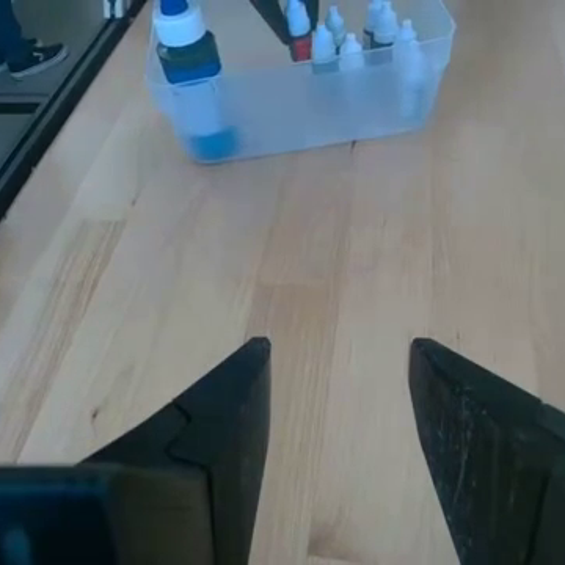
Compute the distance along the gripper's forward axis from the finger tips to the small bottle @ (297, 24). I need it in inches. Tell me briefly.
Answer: The approach depth from the fingertips to the small bottle @ (297, 24) is about 11 inches.
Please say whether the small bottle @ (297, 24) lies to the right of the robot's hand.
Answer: No.
